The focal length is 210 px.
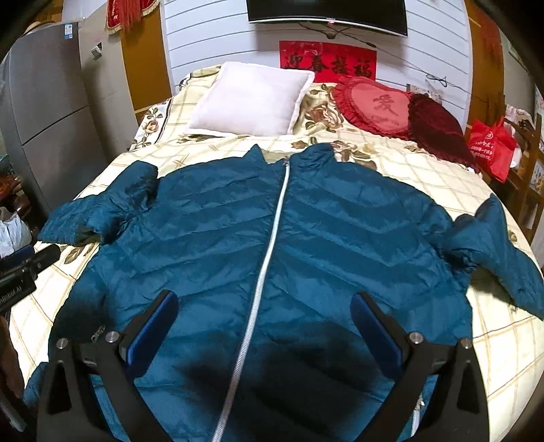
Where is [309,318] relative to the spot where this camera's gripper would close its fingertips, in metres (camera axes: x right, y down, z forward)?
(0.043, 0.045, 0.051)

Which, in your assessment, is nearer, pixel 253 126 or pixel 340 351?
pixel 340 351

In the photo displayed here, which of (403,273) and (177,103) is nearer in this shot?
(403,273)

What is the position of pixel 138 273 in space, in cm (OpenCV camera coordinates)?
(-16.4, 5.5, 23.6)

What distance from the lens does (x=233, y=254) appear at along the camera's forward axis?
25.4 cm

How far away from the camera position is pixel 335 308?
18.3 centimetres

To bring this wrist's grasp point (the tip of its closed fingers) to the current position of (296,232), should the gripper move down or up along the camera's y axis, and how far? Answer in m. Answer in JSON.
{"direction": "up", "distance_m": 0.037}

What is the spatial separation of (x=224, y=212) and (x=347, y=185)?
209 millimetres

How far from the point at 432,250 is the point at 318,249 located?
16.1cm

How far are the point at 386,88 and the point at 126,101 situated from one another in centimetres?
159.3

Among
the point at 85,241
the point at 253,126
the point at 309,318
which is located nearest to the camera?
the point at 309,318

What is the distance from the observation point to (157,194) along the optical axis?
1.192 ft

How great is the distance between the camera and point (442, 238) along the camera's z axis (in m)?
0.20

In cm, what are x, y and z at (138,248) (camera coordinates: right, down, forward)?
(-18.2, 2.4, 26.6)

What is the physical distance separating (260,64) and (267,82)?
34.7cm

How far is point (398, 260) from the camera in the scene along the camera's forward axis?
21.7cm

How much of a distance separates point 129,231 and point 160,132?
713 millimetres

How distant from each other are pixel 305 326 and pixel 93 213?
341mm

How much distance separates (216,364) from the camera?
157mm

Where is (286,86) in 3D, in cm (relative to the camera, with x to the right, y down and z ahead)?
(8.9, -53.8, 63.1)

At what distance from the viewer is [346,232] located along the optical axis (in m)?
0.27

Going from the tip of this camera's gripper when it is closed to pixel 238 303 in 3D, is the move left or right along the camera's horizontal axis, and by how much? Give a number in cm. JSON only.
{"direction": "left", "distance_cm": 2.6}

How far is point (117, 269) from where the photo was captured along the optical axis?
0.772ft

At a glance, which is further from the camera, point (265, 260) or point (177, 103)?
point (177, 103)

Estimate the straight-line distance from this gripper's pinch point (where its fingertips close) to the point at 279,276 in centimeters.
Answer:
9.3

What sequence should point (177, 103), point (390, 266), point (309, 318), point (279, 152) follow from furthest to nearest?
point (177, 103) > point (279, 152) > point (390, 266) > point (309, 318)

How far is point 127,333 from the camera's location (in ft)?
0.22
